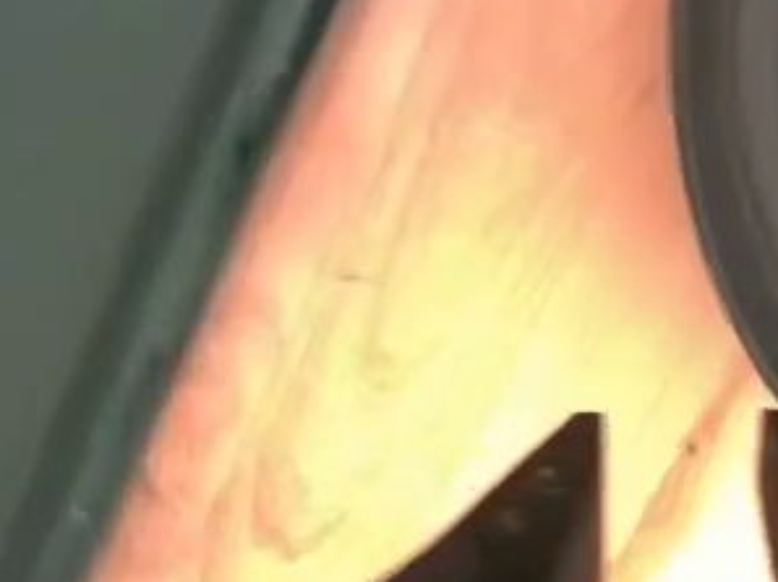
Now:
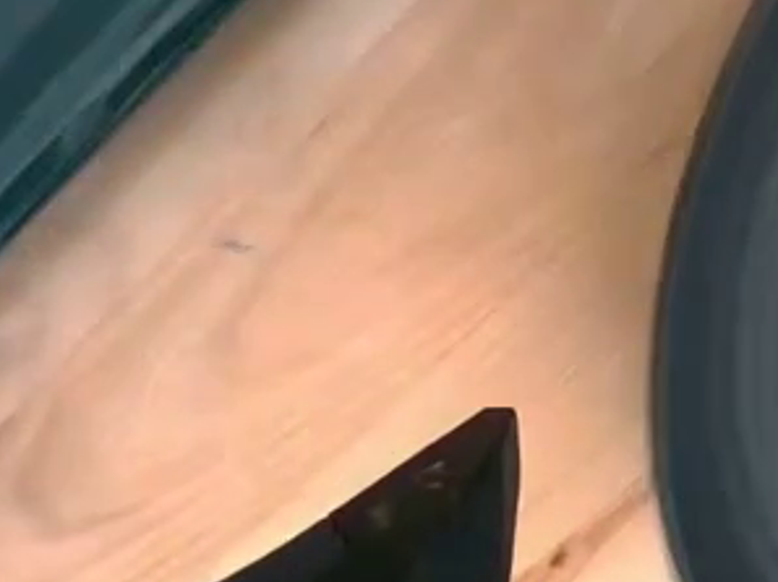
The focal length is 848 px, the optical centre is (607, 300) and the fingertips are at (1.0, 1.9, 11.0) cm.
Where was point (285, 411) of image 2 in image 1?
[433, 396]
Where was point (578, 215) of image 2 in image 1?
[604, 157]
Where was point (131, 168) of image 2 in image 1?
[256, 244]
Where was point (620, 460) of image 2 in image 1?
[710, 350]
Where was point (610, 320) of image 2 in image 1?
[661, 230]
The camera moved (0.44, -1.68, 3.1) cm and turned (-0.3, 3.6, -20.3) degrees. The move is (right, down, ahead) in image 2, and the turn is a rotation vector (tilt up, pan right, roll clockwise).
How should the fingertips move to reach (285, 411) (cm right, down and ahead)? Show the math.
In image 1: (433, 396)
Lens distortion: small
With the camera's turn undone = (433, 396) rotated by (0.3, -3.6, 20.3) degrees = (356, 316)
Parallax in y = 316 − 411 = -95 px
Pixels from centre = 316 − 300 = 16 px
Depth = (focal length × move down − pixels from centre × move ahead) / parallax = (848 × (-1.68) − 16 × 3.1) / (-95) = (-1424.64 − 49.6) / (-95) = -1474.24 / (-95) = 15.5 cm
Right of the camera = (x − centre x) × depth / focal length = (285 − 607) × 15.5 / 848 = -5.9 cm
Down from the camera = (y − centre y) × depth / focal length = (411 − 300) × 15.5 / 848 = 2.0 cm
From the fingertips = (right, down, depth) − fingertips = (-5.9, 2.0, 15.5) − (1.0, 1.9, 11.0) = (-6.9, 0.1, 4.5) cm
Between the fingers? no
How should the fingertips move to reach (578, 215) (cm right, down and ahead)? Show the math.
In image 1: (604, 157)
Lens distortion: small
With the camera's turn undone = (604, 157) rotated by (0.3, -3.6, 20.3) degrees = (602, 151)
Parallax in y = 151 − 215 = -64 px
Pixels from centre = 151 − 300 = -149 px
Depth = (focal length × move down − pixels from centre × move ahead) / parallax = (848 × (-1.68) − (-149) × 3.1) / (-64) = (-1424.64 − (-461.9)) / (-64) = -962.74 / (-64) = 15.0 cm
Right of the camera = (x − centre x) × depth / focal length = (578 − 607) × 15.0 / 848 = -0.5 cm
Down from the camera = (y − centre y) × depth / focal length = (215 − 300) × 15.0 / 848 = -1.5 cm
From the fingertips = (right, down, depth) − fingertips = (-0.5, -1.5, 15.0) − (1.0, 1.9, 11.0) = (-1.5, -3.4, 4.0) cm
Between the fingers? no
